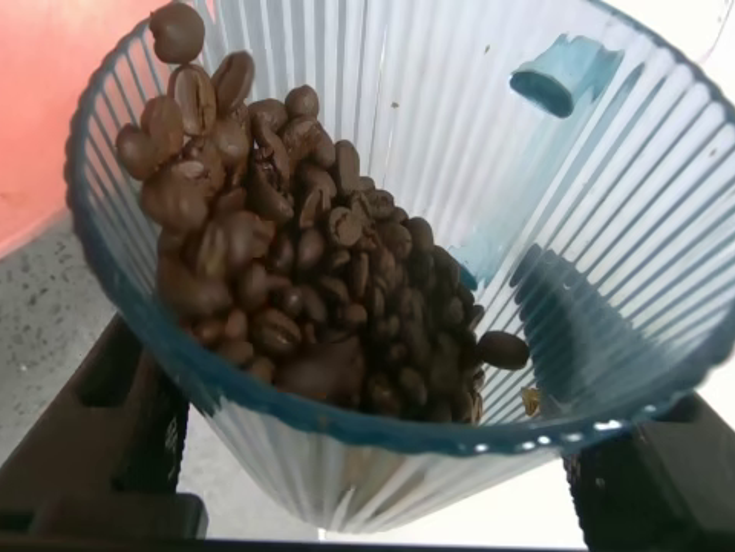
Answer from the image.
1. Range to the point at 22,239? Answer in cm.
9.2
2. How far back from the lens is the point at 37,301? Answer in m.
0.178
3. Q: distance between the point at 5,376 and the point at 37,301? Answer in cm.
3.0
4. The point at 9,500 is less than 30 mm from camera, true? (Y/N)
N
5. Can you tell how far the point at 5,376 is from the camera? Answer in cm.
17.2
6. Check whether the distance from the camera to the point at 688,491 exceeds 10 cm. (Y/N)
N
